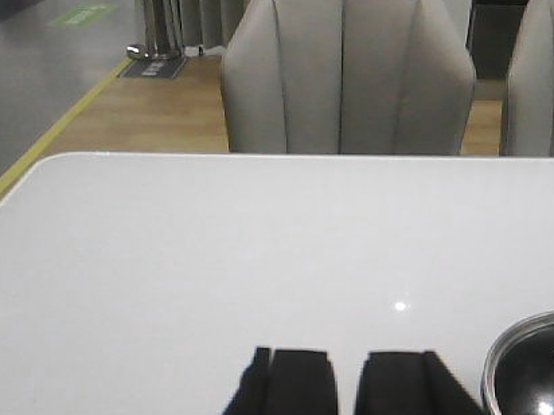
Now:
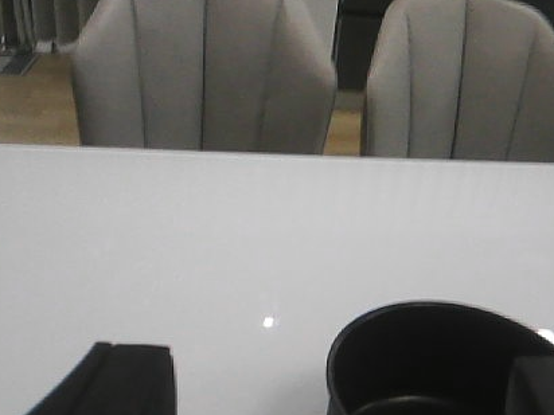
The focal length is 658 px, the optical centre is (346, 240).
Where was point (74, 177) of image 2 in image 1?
[227, 184]
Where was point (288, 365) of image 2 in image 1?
hidden
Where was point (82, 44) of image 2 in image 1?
[230, 54]
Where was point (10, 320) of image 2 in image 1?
[175, 322]
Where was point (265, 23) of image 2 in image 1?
[403, 22]
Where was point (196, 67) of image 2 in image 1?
[335, 70]
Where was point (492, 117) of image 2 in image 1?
out of view
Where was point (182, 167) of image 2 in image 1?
[324, 172]
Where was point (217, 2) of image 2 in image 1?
[355, 4]
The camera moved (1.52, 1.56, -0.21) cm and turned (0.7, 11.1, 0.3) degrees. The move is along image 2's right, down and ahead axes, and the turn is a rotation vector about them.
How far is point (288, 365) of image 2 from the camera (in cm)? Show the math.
Same point in image 1: hidden, so can't triangulate
Estimated depth: about 52.6 cm
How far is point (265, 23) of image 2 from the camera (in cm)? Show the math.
Same point in image 1: (403, 22)
Lens distortion: small
Without the rotation = (403, 22) rotated by (-0.7, -11.1, -0.3) degrees = (274, 30)
Disparity in x = 274 - 265 = 9 px, too small to triangulate
Estimated depth: about 126.9 cm
